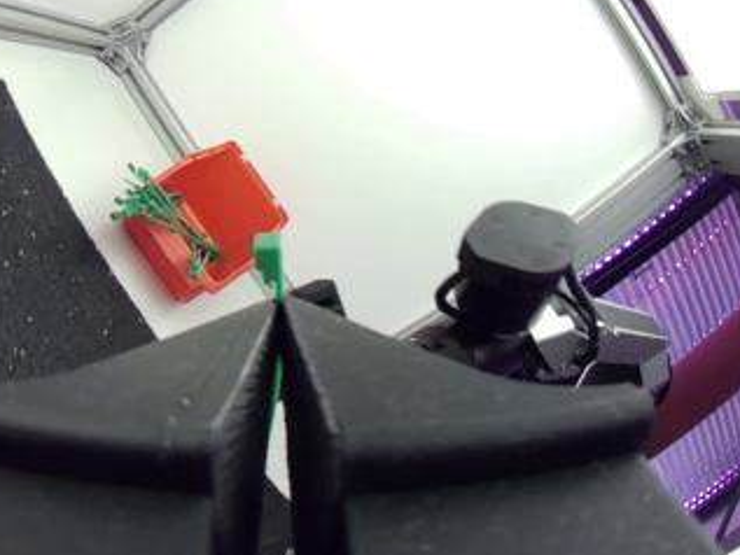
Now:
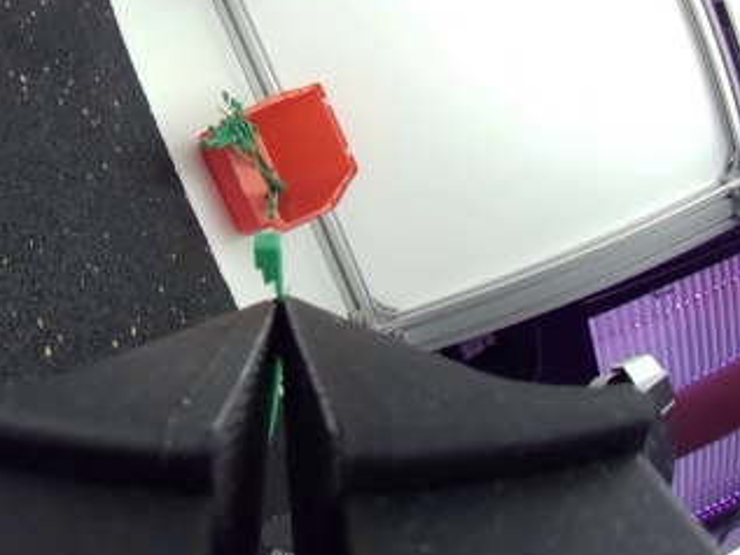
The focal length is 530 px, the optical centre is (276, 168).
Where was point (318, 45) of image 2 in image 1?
[230, 105]
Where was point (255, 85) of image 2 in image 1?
[175, 156]
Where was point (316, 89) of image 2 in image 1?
[230, 147]
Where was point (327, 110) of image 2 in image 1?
[247, 166]
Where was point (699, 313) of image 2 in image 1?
[683, 281]
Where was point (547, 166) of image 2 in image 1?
[481, 174]
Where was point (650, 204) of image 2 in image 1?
[595, 185]
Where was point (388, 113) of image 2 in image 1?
[311, 156]
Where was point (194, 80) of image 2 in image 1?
[108, 160]
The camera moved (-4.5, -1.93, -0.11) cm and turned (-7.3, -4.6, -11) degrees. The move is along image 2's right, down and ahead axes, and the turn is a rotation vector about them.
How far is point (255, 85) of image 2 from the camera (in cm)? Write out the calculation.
Same point in image 1: (175, 156)
Lens distortion: small
Corrected for the turn = (175, 156) rotated by (7.3, 4.6, 11) degrees = (228, 74)
Disparity in x = 228 - 255 = -27 px
Pixels from centre = 228 - 276 = -48 px
Depth = (focal length * move right - pixels from centre * move ahead) / disparity = (530 * (-4.5) - (-48) * (-0.11)) / (-27) = (-2385 - 5.28) / (-27) = -2390.28 / (-27) = 88.5 cm
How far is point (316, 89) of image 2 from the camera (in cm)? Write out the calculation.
Same point in image 1: (230, 147)
Lens distortion: small
Corrected for the turn = (230, 147) rotated by (7.3, 4.6, 11) degrees = (284, 75)
Disparity in x = 284 - 316 = -32 px
Pixels from centre = 284 - 276 = 8 px
Depth = (focal length * move right - pixels from centre * move ahead) / disparity = (530 * (-4.5) - 8 * (-0.11)) / (-32) = (-2385 - (-0.88)) / (-32) = -2384.12 / (-32) = 74.5 cm
